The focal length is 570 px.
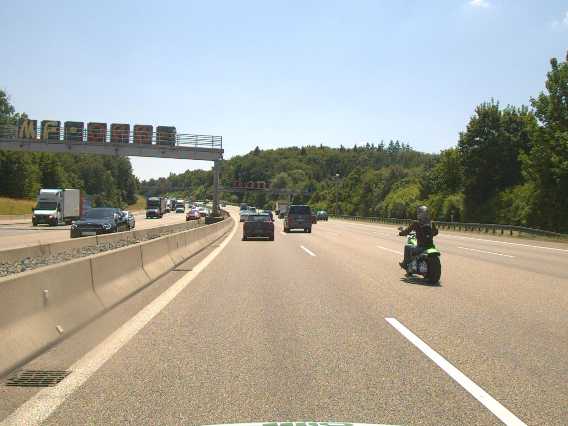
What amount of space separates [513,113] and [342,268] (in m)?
50.3

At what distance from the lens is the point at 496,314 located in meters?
8.75

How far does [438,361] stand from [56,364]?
12.7 ft

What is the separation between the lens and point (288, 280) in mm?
12926

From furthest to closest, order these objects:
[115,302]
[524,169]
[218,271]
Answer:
[524,169] → [218,271] → [115,302]

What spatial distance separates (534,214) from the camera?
47489 millimetres

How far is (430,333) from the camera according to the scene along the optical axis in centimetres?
739

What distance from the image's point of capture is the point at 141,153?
47.1 m

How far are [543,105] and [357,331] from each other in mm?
45804

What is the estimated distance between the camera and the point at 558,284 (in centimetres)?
1242

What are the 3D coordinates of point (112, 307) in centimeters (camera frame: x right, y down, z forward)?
(-264, 138, 876)

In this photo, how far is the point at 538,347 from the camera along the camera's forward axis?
6.68 m

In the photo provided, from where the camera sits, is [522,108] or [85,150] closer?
[85,150]

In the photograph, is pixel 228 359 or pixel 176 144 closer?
pixel 228 359

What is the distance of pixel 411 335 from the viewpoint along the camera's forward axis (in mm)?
7234

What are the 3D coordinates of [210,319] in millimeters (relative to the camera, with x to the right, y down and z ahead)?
(-1048, 1453, 8193)

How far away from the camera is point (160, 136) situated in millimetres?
47055

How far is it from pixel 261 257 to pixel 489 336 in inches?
487

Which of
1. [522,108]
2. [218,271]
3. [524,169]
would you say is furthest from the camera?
[522,108]

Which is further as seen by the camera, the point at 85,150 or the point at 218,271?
the point at 85,150

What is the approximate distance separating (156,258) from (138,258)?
6.29 ft

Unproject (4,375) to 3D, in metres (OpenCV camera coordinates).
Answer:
(-2.50, 1.39, 5.10)

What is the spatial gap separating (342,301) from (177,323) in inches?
127
